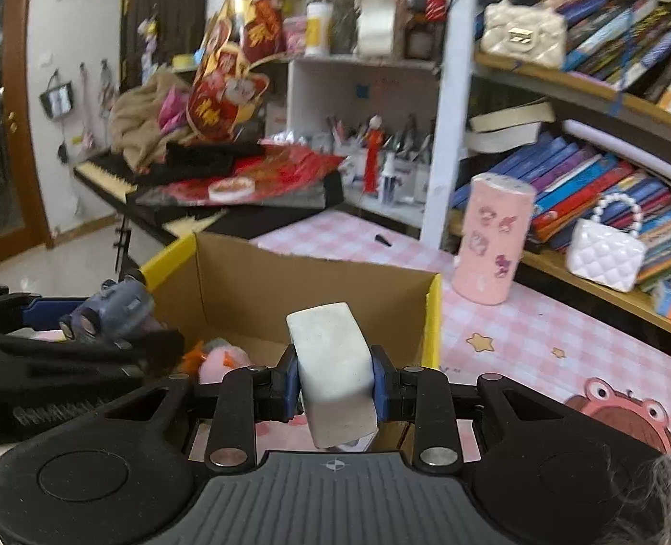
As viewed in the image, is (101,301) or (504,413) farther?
(101,301)

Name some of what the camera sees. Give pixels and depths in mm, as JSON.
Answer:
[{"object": "box", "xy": [434, 318], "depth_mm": 241}, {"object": "white block", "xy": [334, 362], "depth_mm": 120}, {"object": "pink cylinder", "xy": [494, 242], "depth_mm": 415}, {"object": "white quilted purse", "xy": [605, 256], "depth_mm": 424}, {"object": "pink checked tablecloth", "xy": [537, 333], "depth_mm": 410}]

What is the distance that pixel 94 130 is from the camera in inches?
73.59

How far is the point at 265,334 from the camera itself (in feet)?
1.217

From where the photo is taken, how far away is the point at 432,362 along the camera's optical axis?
7.94 inches

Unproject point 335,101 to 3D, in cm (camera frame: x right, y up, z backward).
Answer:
(0.0, 44.2, -85.2)

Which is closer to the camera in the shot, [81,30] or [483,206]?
[483,206]

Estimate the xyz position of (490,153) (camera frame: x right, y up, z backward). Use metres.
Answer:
(0.269, 0.207, -0.557)

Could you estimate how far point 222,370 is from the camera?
0.266 m

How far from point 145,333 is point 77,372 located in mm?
57

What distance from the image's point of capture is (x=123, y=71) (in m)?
1.806

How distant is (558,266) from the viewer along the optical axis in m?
0.485

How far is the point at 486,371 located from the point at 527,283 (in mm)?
257

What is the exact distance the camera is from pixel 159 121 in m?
0.931

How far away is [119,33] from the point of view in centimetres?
168.6

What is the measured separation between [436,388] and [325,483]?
0.141 feet

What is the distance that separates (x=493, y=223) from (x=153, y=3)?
2.094 metres

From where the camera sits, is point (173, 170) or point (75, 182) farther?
point (75, 182)
